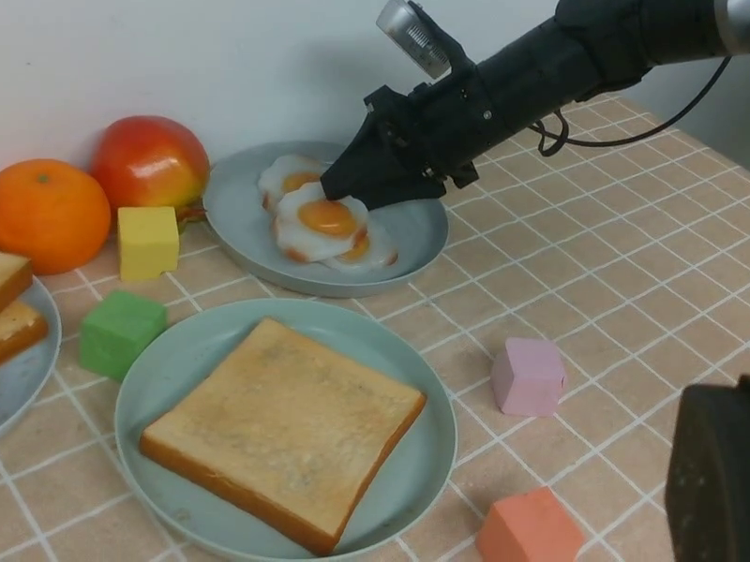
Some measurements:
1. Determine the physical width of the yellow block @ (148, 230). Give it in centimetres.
3.8 cm
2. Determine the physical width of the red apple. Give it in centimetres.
7.7 cm
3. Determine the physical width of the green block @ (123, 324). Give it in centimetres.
5.1 cm
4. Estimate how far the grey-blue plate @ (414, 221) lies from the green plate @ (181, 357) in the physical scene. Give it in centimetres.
24.6 cm
